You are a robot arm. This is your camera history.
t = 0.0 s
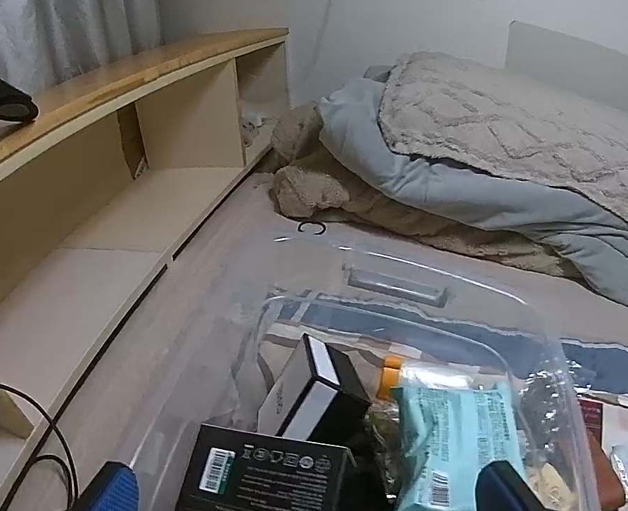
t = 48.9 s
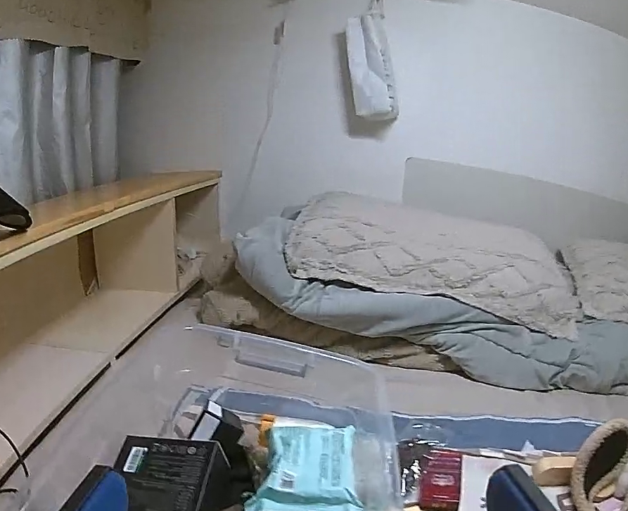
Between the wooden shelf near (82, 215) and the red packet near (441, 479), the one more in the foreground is the red packet.
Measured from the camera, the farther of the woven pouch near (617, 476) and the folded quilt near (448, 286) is the folded quilt.
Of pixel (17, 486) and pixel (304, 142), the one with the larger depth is pixel (304, 142).
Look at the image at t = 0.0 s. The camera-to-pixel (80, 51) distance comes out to 0.84 m.
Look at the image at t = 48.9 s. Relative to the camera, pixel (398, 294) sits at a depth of 0.91 m.
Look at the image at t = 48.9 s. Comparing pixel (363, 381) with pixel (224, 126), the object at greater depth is pixel (224, 126).
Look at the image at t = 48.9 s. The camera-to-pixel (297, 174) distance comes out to 1.38 m.
